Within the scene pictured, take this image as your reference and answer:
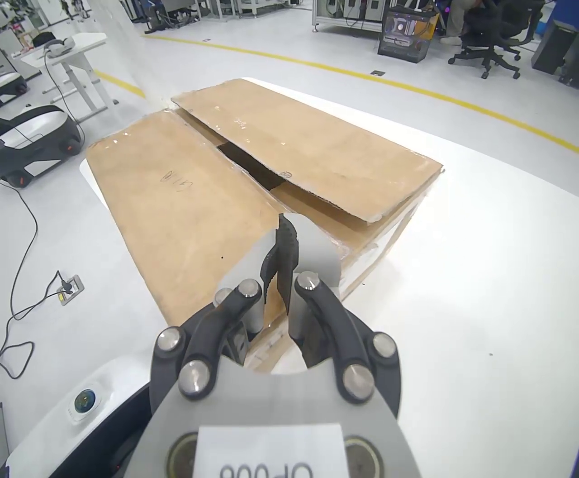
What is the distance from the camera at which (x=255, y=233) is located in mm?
159

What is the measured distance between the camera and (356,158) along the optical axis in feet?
0.60

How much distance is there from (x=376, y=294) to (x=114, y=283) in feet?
3.82

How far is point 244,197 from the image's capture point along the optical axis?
0.587ft

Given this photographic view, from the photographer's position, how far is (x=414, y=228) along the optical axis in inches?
13.21

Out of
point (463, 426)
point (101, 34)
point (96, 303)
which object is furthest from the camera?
point (101, 34)

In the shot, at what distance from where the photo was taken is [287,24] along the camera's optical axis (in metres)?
3.13

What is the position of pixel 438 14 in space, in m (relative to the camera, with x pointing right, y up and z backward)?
(1.483, 2.056, -1.771)

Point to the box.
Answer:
(375, 240)

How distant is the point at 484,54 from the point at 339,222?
3026 millimetres

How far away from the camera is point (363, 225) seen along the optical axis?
0.16 meters

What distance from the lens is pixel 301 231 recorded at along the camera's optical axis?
0.11m

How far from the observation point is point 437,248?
1.028ft

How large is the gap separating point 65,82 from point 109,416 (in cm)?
409.2

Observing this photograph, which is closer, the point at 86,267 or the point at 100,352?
the point at 100,352

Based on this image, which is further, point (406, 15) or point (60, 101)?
point (60, 101)

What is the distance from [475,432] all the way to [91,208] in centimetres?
178.2

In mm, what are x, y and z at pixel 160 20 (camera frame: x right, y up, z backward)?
(-2254, 4027, -3752)

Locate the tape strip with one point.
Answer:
(131, 88)
